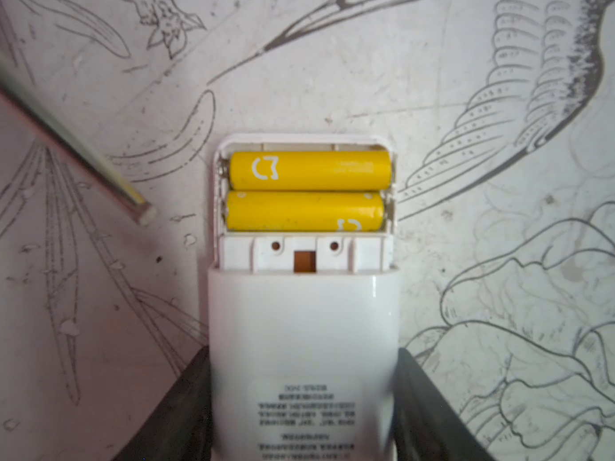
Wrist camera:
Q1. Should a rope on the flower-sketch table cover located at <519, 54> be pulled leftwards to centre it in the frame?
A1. yes

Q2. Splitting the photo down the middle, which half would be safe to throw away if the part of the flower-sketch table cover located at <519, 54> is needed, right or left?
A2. left

